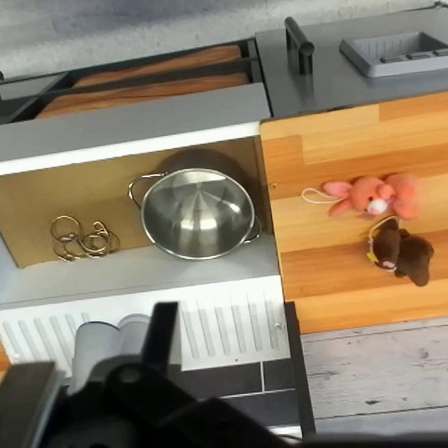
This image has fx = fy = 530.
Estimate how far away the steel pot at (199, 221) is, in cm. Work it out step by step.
True span: about 11.6 cm
Edges: (143, 229), (242, 185)
Span in pixels = sqrt((242 - 143)^2 + (229 - 185)^2) = 108 px
Depth = focal length * true span / span in pixels = 530 * 11.6 / 108 = 56.9 cm
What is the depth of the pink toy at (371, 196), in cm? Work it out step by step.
True span: about 5.3 cm
Edges: (336, 196), (393, 196)
Span in pixels = 393 - 336 = 57 px
Depth = focal length * true span / span in pixels = 530 * 5.3 / 57 = 49.3 cm
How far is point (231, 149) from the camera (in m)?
0.564
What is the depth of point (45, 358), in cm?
61.2
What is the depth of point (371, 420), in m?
0.486
